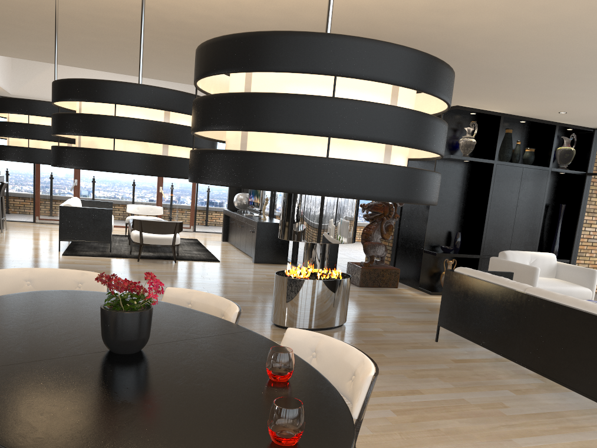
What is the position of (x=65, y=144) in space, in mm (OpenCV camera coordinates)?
(-1025, -345, 2331)

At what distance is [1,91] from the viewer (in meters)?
10.9

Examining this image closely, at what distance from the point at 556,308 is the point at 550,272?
3324 mm

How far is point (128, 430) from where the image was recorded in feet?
4.26

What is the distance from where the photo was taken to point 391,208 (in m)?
8.01

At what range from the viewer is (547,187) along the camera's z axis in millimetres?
8187

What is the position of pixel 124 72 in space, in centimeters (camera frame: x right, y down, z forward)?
(-241, -208, 746)

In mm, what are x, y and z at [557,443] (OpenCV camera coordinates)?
(1612, 1363, 3121)

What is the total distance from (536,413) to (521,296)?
3.15ft

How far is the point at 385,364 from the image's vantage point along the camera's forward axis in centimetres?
435

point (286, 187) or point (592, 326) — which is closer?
point (286, 187)

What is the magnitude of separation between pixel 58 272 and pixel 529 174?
7.08 metres

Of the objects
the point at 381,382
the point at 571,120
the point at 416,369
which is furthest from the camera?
the point at 571,120

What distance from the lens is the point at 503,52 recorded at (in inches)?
186

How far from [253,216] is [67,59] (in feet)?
14.4

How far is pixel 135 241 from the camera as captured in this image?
834cm

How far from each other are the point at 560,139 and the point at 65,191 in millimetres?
10359

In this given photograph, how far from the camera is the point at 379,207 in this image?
7.93 m

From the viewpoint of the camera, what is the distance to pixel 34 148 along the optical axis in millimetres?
2226

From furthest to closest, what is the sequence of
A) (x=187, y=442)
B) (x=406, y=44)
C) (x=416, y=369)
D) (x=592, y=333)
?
(x=406, y=44) > (x=416, y=369) > (x=592, y=333) > (x=187, y=442)

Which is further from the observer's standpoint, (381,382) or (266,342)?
(381,382)

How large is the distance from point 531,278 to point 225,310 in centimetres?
464

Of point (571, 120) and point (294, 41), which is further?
point (571, 120)
